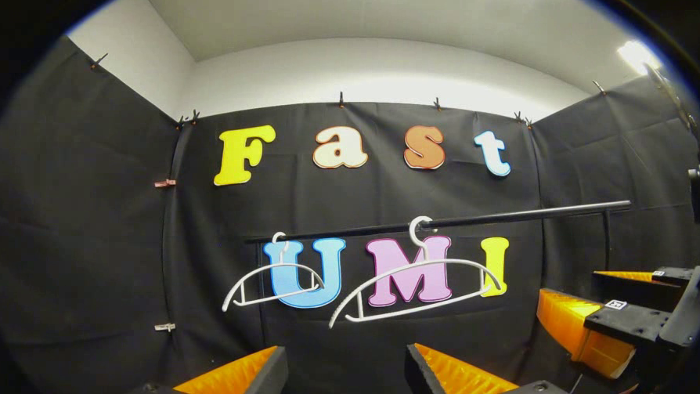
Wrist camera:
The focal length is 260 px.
**Question:** Check which of the spot at x=376, y=129 and the spot at x=354, y=373 is farther from the camera. Return JSON.
**Answer:** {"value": "spot at x=376, y=129"}

**Question:** What's the distance from my viewpoint to the spot at x=524, y=153? Answer in cm. Return JSON.
**Answer:** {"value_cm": 107.3}

**Question:** Of the spot at x=421, y=159 and the spot at x=265, y=272, which has the smaller depth? Return JSON.
**Answer:** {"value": "spot at x=265, y=272"}

**Question:** Judging by depth only, is the spot at x=381, y=328 nearer to the viewer than the spot at x=535, y=190? Return JSON.
**Answer:** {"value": true}

**Question:** Estimate the distance that separates the spot at x=535, y=190 and the spot at x=354, y=373. Answer in cm. Return JSON.
**Answer:** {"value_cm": 129.2}

